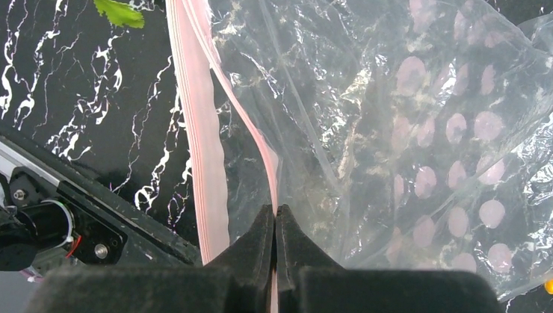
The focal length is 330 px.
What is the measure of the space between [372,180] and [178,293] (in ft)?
1.068

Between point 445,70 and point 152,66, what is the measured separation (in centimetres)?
32.3

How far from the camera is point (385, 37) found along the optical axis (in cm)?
32.4

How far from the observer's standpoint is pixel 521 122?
0.982 ft

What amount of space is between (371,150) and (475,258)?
150mm

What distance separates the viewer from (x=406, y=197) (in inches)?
12.91

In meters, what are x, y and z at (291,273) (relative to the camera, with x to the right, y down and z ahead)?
(0.003, 0.026, 0.072)

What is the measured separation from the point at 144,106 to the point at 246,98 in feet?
0.435

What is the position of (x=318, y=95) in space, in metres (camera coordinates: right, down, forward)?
(0.044, -0.063, 0.342)

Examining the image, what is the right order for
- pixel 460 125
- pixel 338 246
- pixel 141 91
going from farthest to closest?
1. pixel 141 91
2. pixel 338 246
3. pixel 460 125

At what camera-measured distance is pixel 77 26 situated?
415 millimetres

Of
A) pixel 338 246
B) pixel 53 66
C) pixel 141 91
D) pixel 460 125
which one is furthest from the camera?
pixel 53 66

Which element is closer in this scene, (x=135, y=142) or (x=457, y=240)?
(x=457, y=240)

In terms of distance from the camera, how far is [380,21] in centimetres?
32.4

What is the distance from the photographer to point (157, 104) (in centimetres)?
39.6

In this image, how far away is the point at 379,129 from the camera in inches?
13.15

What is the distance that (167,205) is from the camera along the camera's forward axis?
405mm

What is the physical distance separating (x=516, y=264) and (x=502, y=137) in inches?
4.97

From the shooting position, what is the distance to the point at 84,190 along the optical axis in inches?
17.10

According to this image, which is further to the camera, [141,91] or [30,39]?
[30,39]

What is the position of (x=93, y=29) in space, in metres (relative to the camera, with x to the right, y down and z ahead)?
(-0.230, -0.159, 0.410)

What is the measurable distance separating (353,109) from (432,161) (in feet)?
0.308
